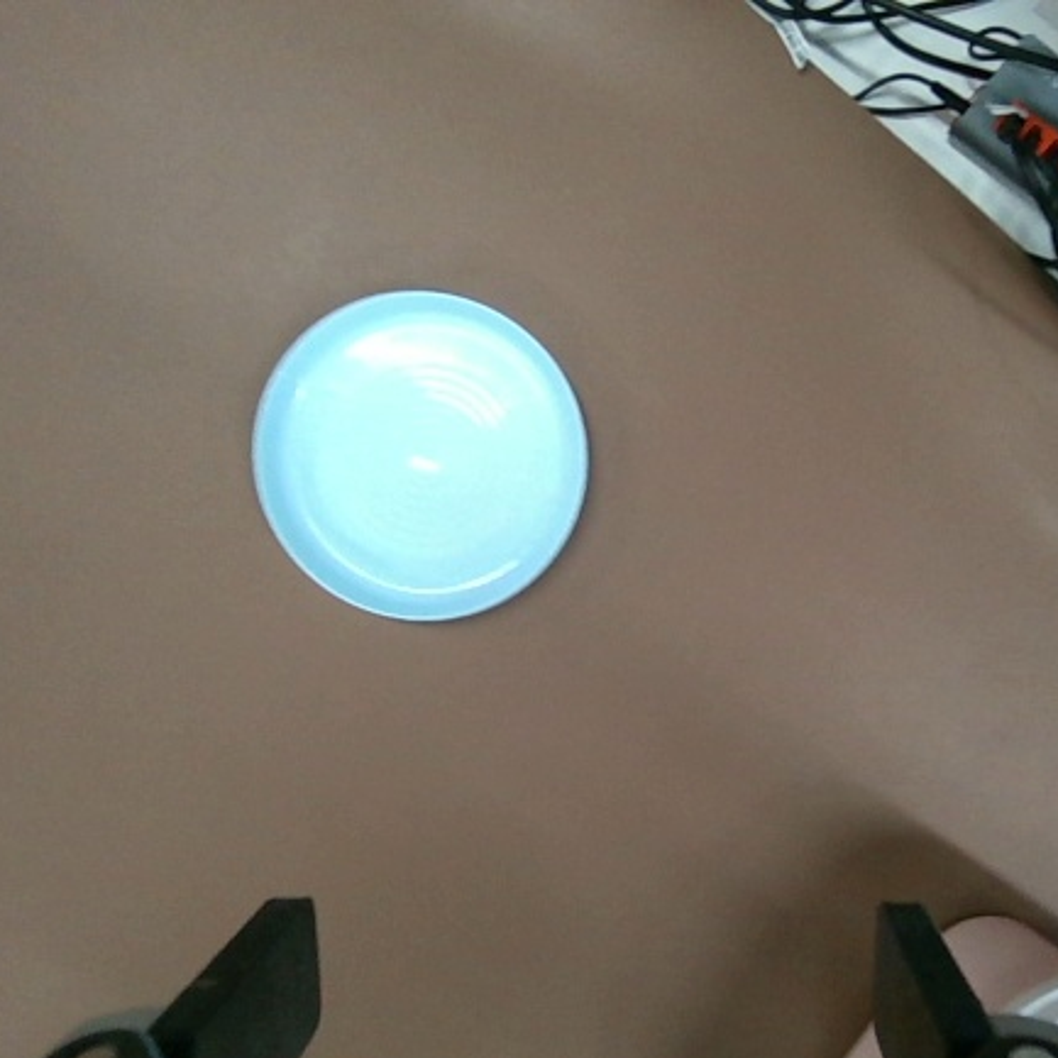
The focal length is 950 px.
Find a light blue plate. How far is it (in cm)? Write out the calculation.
Pixel: (421, 438)
Edges: (255, 455), (587, 455)
Span in pixels = 587 - 255 = 332 px
True span ≈ 18.7 cm
Distance from the camera = focal length · true span / span in pixels = 950 · 18.7 / 332 = 53.5 cm
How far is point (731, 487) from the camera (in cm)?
57.0
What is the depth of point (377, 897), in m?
0.573
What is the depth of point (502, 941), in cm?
58.2
